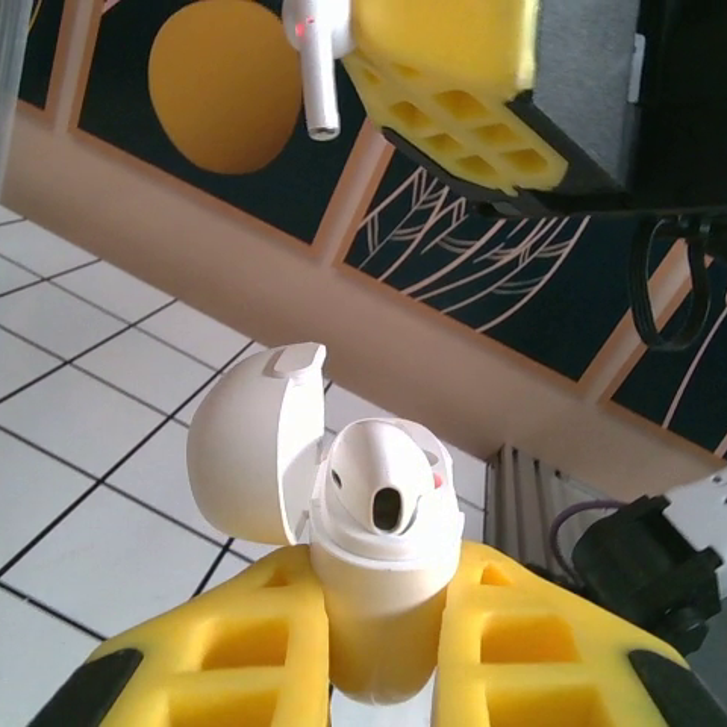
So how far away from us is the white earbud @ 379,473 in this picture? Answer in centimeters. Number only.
7.4
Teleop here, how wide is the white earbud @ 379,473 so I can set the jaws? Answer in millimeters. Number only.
15
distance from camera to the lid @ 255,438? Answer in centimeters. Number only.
7.8
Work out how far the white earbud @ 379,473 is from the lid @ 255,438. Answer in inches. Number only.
0.7
